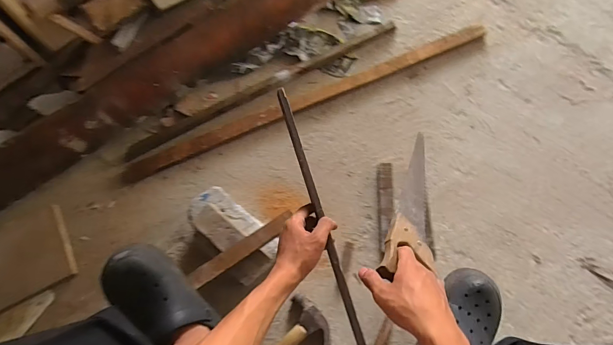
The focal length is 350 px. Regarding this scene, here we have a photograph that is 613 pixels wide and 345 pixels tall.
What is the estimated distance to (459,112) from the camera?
2.874 ft

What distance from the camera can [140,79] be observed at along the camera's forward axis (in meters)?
0.853

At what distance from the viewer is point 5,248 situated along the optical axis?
30.50 inches

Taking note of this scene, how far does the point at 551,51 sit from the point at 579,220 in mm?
453

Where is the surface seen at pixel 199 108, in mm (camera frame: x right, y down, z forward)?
(-277, -166, 900)

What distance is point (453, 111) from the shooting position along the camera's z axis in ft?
2.870

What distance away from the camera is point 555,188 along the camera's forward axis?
786 millimetres

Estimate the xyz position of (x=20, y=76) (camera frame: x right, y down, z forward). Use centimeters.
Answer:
(-73.5, -24.6, 89.5)

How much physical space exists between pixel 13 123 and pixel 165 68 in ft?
1.443

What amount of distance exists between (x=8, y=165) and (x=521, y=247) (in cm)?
117.2

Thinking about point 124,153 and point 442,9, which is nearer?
point 124,153

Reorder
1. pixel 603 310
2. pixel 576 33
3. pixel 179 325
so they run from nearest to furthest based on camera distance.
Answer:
pixel 179 325 < pixel 603 310 < pixel 576 33

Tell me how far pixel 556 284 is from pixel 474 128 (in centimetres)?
37.9

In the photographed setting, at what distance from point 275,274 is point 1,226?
743 millimetres

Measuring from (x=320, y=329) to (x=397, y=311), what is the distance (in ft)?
1.155

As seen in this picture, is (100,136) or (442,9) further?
(442,9)

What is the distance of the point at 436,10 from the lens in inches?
38.91

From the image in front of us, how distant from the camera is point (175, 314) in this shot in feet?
1.865

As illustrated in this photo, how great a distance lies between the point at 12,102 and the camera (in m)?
0.902

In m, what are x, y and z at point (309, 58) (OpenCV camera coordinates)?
(0.007, -0.309, 0.940)

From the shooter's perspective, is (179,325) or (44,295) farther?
(44,295)

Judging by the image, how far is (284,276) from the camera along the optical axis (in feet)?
1.541

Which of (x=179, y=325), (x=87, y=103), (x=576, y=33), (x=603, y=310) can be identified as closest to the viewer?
(x=179, y=325)
